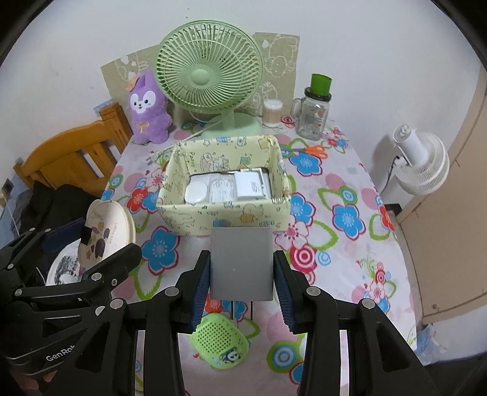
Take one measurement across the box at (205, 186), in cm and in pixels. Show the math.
True size ≈ 19.5 cm
Edges: (160, 189), (288, 181)
Size in the image = sqrt((288 - 160)^2 + (189 - 181)^2) = 128 px
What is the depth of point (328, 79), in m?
0.332
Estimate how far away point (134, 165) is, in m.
0.451
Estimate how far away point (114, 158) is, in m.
0.627
